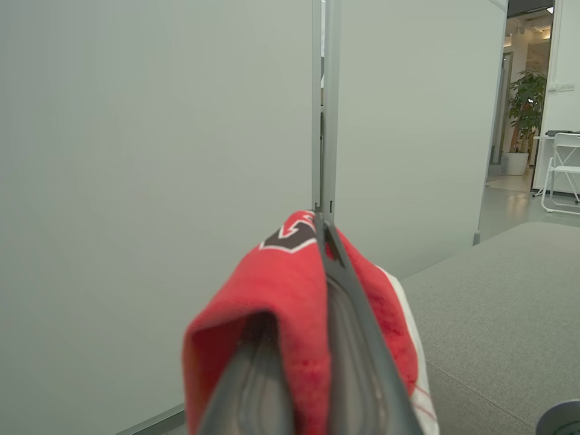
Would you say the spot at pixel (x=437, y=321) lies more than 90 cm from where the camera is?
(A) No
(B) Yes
(A) No
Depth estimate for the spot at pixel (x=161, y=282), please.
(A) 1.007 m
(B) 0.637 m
(B) 0.637 m
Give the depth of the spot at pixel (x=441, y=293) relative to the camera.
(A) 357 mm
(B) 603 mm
(B) 603 mm
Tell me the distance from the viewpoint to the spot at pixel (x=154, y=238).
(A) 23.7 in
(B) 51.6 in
(A) 23.7 in
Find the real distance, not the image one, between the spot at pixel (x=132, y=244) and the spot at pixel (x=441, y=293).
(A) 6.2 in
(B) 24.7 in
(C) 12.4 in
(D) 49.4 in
(B) 24.7 in
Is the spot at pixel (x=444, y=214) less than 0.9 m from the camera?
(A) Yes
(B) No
(B) No
